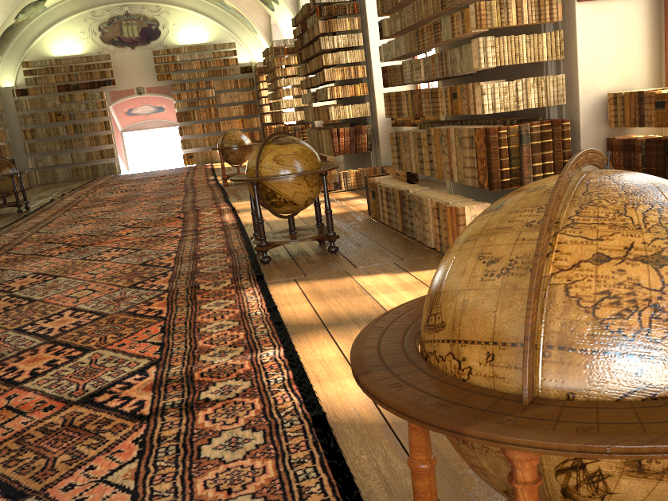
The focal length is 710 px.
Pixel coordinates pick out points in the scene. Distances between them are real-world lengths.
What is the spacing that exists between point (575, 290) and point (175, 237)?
9.64 metres

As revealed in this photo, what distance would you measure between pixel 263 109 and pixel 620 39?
77.2ft

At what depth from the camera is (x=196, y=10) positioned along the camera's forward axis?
30195mm

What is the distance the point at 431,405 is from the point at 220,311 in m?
4.84

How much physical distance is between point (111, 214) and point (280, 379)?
11.4 m

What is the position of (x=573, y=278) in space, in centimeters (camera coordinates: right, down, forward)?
(50, 6, 145)

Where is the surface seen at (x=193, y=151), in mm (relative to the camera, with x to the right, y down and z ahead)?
(-6093, -4293, 31152)

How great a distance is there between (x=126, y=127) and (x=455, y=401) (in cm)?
3349

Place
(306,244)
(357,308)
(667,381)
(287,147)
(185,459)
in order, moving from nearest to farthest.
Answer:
1. (667,381)
2. (185,459)
3. (357,308)
4. (287,147)
5. (306,244)

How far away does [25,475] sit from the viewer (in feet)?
11.5

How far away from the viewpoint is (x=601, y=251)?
146 cm

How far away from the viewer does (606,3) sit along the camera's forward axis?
260 inches

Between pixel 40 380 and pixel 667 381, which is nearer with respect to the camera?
pixel 667 381

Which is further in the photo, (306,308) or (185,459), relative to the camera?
(306,308)

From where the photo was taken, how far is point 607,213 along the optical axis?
1513 millimetres

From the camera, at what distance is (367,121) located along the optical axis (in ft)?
48.5

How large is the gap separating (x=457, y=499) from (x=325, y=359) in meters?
1.94

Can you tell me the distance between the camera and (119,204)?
16791mm

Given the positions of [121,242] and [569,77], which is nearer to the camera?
[569,77]

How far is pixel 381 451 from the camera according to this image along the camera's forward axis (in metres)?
3.34

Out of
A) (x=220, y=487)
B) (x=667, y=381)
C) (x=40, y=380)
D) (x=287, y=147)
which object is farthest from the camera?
(x=287, y=147)

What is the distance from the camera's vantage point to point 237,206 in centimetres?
1386

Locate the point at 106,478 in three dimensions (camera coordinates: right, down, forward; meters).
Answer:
(-1.08, 1.08, 3.37)
